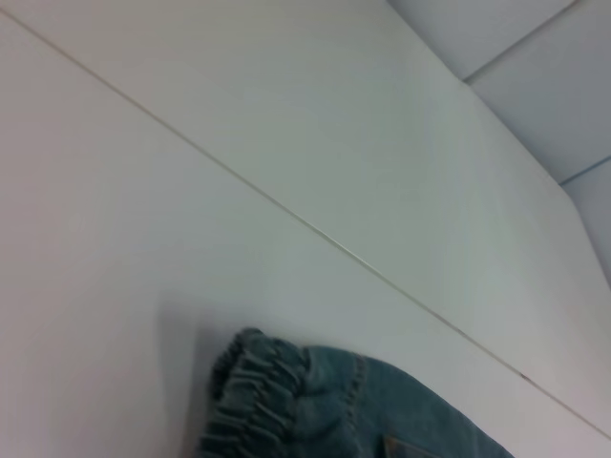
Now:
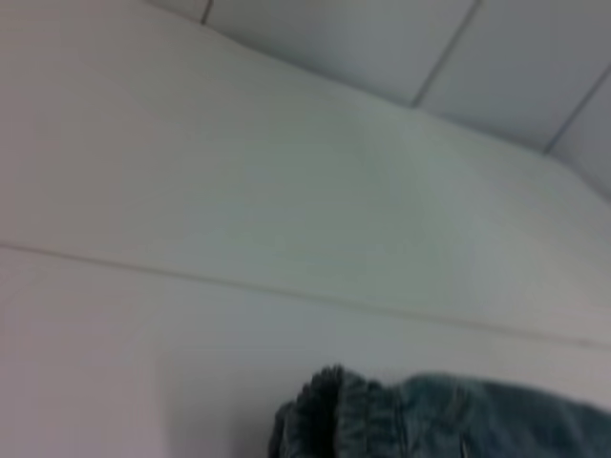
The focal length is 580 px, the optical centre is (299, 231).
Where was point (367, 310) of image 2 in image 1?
[346, 233]
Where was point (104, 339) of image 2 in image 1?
[88, 146]
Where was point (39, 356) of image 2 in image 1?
[18, 133]
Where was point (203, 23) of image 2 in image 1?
out of view
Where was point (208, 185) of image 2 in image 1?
[241, 47]
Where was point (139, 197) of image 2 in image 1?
[170, 26]
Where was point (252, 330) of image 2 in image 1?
[234, 203]
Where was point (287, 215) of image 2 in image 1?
[306, 112]
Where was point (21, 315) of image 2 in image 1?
[13, 85]
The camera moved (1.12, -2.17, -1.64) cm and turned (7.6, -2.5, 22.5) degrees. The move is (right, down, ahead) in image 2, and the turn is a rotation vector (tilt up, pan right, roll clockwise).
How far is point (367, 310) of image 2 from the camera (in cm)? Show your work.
In image 1: (346, 233)
Lens distortion: small
Corrected for the turn = (346, 233) rotated by (-7.6, 2.5, -22.5) degrees = (384, 285)
Parallax in y = 285 - 310 = -25 px
Pixels from centre = 285 - 231 = 54 px
Depth = (focal length * move down - pixels from centre * move ahead) / parallax = (580 * (-2.17) - 54 * (-1.64)) / (-25) = (-1258.6 - (-88.56)) / (-25) = -1170.04 / (-25) = 46.8 cm
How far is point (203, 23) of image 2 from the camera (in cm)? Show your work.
In image 1: out of view, so can't triangulate
Depth by eye ≈ 82.1 cm
